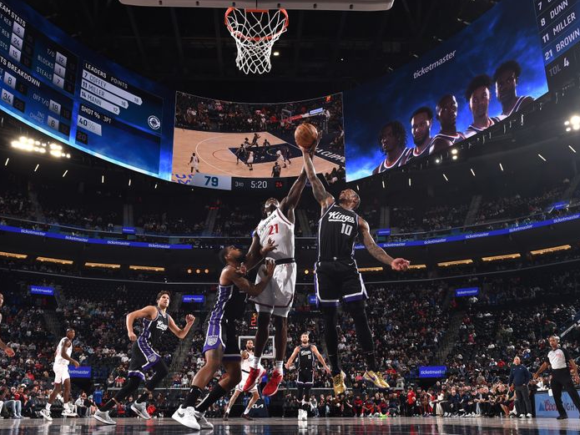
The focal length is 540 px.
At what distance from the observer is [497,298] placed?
31.5 metres

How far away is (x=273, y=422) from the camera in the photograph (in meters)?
11.5

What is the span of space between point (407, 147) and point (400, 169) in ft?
7.30

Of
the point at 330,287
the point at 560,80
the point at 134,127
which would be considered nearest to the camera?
the point at 330,287

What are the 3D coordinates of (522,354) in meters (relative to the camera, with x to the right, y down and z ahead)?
(10.50, 6.17, 24.47)

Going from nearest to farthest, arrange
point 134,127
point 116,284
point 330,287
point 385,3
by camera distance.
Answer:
point 330,287
point 385,3
point 134,127
point 116,284

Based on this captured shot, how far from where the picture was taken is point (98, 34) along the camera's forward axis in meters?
29.7

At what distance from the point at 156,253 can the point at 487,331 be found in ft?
67.6

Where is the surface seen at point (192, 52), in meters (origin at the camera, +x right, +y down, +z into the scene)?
(-6.06, -10.26, 33.71)

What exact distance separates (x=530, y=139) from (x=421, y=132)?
28.2 feet

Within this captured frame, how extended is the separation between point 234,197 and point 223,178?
269 inches

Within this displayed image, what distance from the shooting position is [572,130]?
98.7ft

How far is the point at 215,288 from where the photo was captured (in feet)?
117

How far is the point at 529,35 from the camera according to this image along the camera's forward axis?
76.5 ft

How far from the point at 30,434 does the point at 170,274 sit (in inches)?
1203

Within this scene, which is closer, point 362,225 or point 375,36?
point 362,225

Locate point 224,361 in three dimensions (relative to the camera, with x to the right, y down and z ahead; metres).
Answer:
(-0.90, 1.96, 7.41)

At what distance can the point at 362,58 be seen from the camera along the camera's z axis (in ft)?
111

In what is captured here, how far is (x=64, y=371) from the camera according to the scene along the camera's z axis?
1340 centimetres

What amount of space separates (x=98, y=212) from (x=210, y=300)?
10271mm

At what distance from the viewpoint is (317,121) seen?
32.0 metres

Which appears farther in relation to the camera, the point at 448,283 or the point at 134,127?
the point at 448,283

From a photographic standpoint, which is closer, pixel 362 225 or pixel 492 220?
pixel 362 225
